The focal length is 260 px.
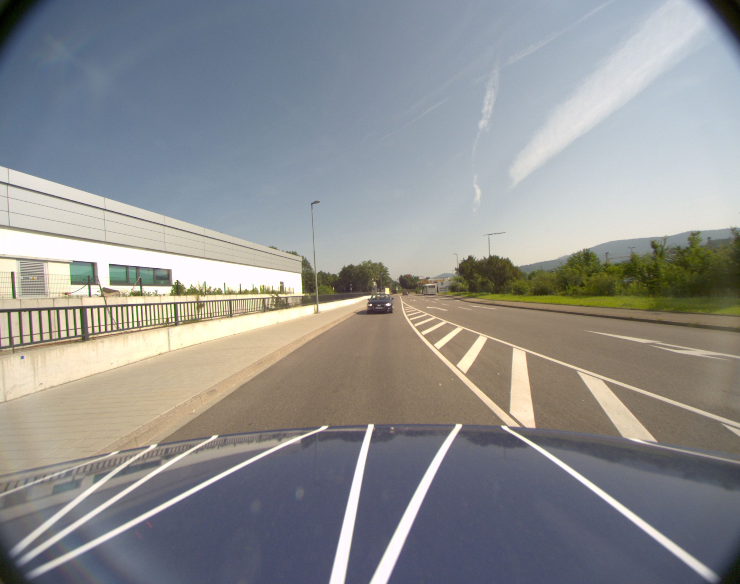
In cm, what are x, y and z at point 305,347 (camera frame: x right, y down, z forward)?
(-211, 167, 831)

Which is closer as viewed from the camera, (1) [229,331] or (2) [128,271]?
(1) [229,331]

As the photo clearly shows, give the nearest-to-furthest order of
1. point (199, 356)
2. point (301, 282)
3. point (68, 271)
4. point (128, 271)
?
point (199, 356) → point (68, 271) → point (128, 271) → point (301, 282)

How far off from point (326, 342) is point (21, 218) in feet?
60.0

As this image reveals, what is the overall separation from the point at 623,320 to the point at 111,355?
55.8 feet

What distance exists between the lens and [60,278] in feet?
41.4

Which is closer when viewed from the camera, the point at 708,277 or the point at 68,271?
the point at 68,271

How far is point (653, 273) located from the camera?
1998cm

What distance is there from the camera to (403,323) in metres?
13.2

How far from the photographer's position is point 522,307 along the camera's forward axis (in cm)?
1888

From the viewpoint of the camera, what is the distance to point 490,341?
26.6ft

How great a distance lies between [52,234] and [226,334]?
14712mm

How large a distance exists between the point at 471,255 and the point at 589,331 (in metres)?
46.4

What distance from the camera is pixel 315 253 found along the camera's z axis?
18.7m

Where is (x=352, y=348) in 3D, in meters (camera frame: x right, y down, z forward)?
(-0.57, 1.61, 7.86)

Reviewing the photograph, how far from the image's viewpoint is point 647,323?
9.93 m

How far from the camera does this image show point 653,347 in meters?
6.69

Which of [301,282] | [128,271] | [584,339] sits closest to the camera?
[584,339]

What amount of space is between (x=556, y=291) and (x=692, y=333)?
1818 centimetres

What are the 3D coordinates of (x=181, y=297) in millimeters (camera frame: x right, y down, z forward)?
(-13250, 210, 18121)

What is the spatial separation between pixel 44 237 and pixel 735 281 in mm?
38306

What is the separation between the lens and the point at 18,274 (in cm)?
1126

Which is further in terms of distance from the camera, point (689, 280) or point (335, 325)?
point (689, 280)
